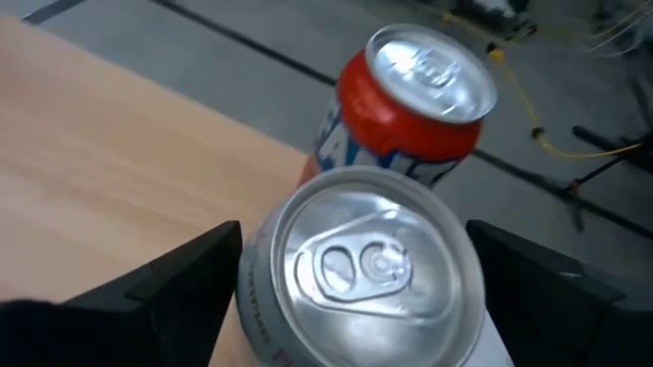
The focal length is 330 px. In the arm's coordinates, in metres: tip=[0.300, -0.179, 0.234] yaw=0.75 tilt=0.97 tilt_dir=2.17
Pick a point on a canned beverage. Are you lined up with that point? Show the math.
Canned beverage: at (363, 270)
Where the gripper would land if lowered vertically: (357, 239)
Offset right in the image: about -0.006 m
Offset up in the image: about -0.020 m
Image right, in the arm's axes = (cos(yaw), sin(yaw)) = (cos(0.75), sin(0.75)) = (0.732, 0.682)
Image up, in the arm's axes = (-sin(yaw), cos(yaw)) = (-0.682, 0.732)
Move = offset right * image right + offset up * image up = -0.006 * (0.732, 0.682) + (-0.020) * (-0.682, 0.732) = (0.009, -0.019) m
Target = tip + move = (0.300, -0.179) + (0.009, -0.019) = (0.309, -0.198) m
Distance to move = sqrt(0.009^2 + (-0.019)^2) = 0.021 m
Lined up (within 0.02 m)? 0.021 >= 0.02, so no
